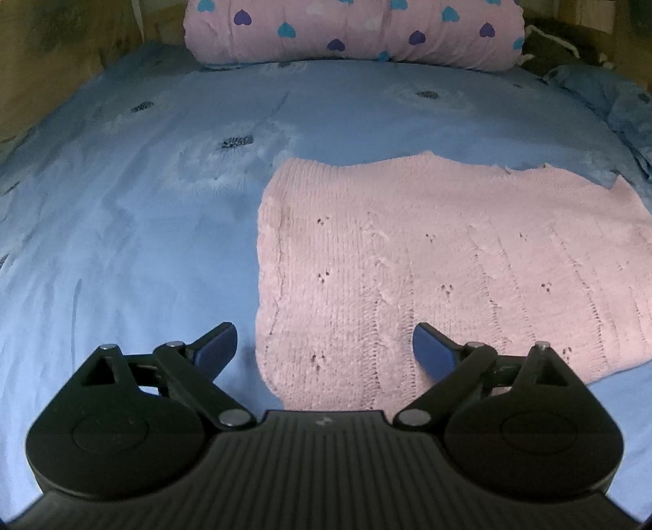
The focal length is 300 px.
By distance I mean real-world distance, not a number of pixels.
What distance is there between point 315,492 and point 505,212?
0.856ft

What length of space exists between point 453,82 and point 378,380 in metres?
0.649

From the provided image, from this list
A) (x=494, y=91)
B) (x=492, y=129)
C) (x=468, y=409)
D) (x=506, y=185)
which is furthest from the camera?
(x=494, y=91)

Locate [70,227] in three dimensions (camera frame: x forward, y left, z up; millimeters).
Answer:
(265, 304, 33)

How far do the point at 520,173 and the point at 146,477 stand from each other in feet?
1.250

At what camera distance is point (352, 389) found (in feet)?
0.453

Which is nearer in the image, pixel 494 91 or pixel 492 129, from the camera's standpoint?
pixel 492 129

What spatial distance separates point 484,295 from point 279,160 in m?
0.240

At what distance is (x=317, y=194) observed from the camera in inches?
8.84

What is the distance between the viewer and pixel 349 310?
0.541 feet

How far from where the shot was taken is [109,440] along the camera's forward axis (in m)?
0.042

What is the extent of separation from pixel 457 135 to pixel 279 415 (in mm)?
398

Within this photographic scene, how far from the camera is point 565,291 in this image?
16.6 centimetres

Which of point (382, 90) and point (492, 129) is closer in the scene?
point (492, 129)

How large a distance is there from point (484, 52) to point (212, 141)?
2.198 ft

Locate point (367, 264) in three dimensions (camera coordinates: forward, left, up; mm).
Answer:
(185, -25, -5)

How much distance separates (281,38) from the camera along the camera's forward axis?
0.565 meters

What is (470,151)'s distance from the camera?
1.074 ft

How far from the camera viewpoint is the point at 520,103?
0.490m

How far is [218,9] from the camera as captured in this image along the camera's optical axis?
496mm

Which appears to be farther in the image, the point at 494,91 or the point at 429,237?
the point at 494,91

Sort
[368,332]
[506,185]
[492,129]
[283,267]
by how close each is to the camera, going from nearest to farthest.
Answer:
1. [368,332]
2. [283,267]
3. [506,185]
4. [492,129]

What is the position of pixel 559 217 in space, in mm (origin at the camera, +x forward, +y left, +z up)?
(223, -219, 36)
